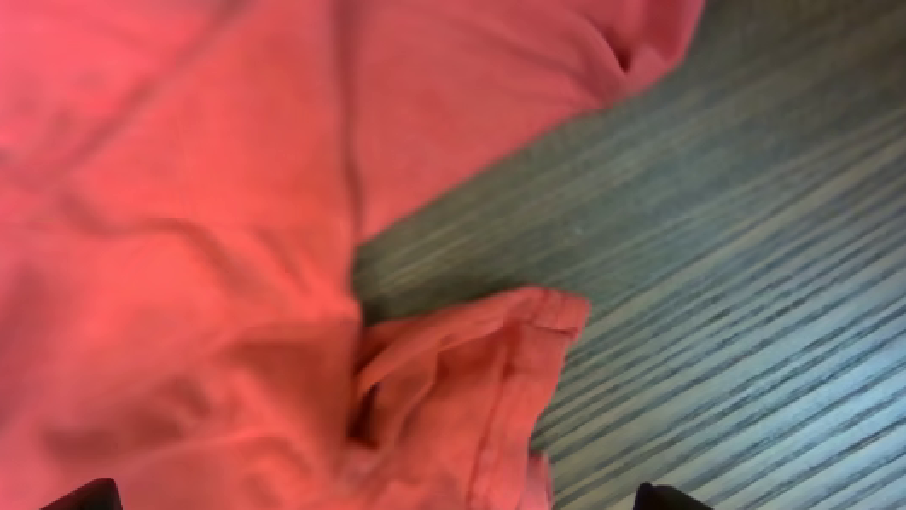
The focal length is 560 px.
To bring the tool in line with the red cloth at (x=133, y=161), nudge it left.
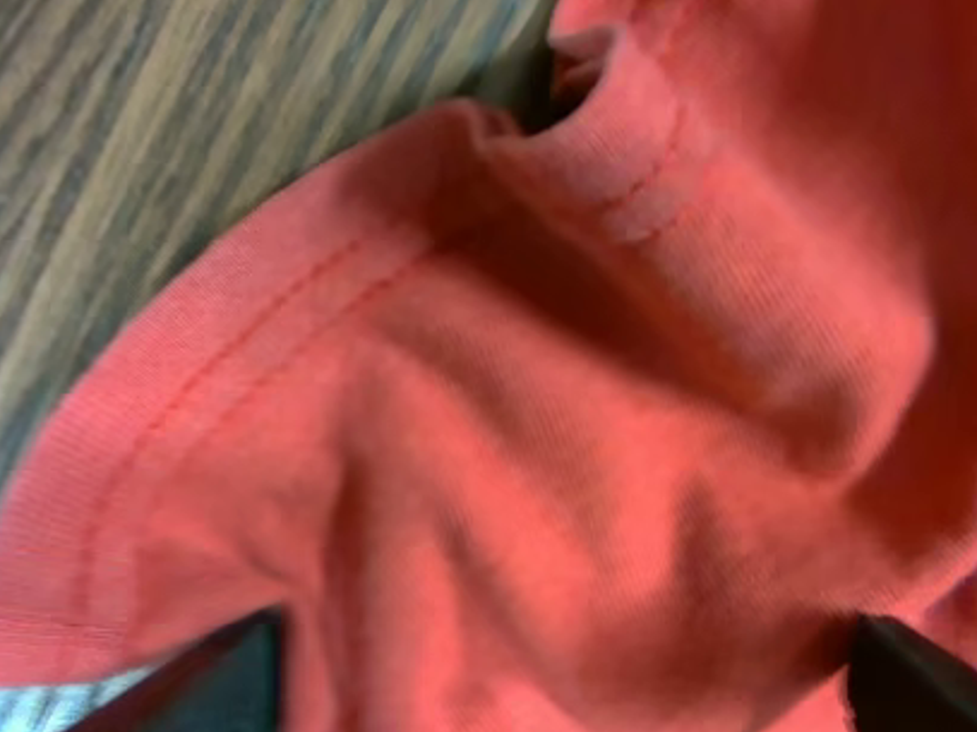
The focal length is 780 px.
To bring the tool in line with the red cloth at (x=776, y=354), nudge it right.
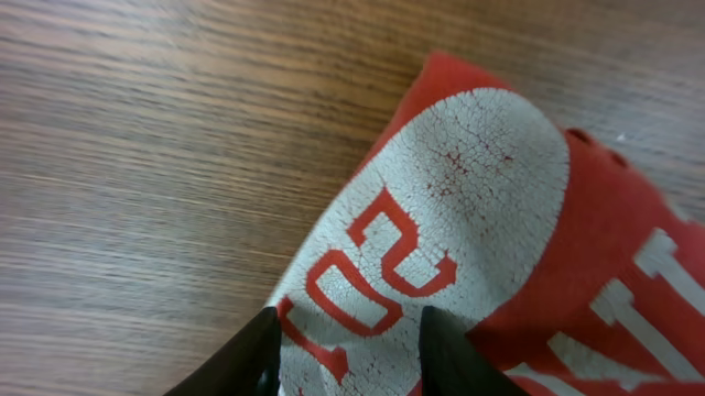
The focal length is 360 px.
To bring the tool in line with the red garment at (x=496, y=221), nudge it right.
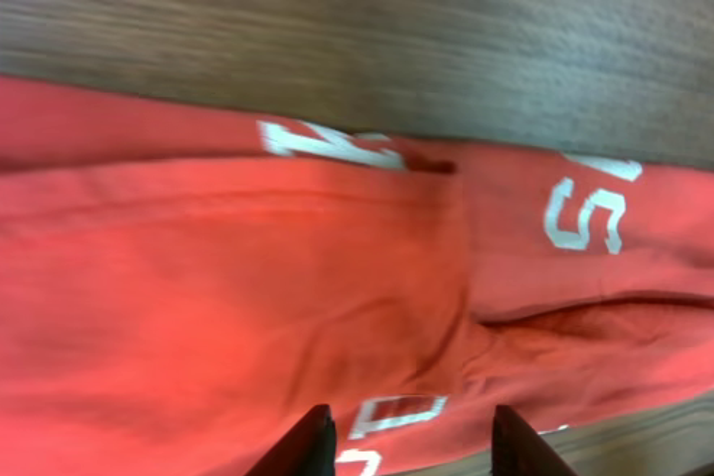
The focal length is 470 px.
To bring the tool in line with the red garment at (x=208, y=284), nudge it left.
